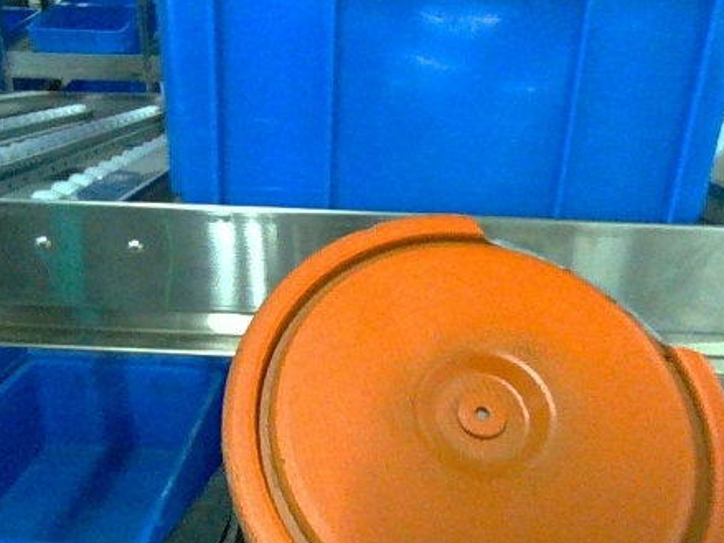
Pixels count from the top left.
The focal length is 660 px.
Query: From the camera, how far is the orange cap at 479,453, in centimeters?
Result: 6.2 centimeters
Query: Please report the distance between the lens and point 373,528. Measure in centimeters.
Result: 6.0 centimeters
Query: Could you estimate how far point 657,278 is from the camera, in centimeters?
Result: 40.2 centimeters
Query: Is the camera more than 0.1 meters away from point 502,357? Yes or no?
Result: no
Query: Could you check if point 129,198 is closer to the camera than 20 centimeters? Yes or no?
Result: no
